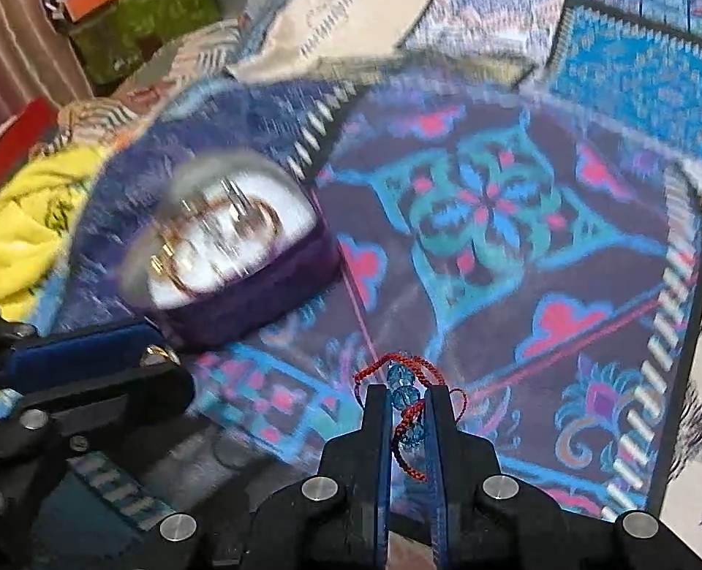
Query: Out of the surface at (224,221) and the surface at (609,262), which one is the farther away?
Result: The surface at (224,221).
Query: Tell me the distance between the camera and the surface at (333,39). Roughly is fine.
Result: ~48 cm.
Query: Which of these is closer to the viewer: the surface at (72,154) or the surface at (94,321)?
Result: The surface at (94,321).
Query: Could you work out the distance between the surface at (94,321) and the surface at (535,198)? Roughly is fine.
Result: ~23 cm.
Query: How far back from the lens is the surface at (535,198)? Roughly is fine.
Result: ~19 cm.
